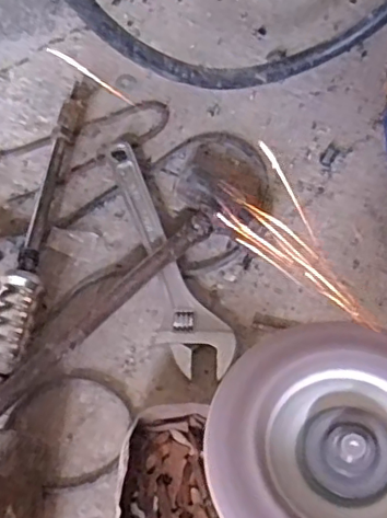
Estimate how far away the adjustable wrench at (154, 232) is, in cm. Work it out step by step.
Edge pixels: (110, 149), (229, 367)
Physical size across the view ~ 26.5 cm
Size in the image = sqrt((229 - 110)**2 + (367 - 149)**2) = 248 px
Focal length ~ 620 px
Distance from the camera = focal length * physical size / size in the image = 620 * 26.5 / 248 = 66.2 cm
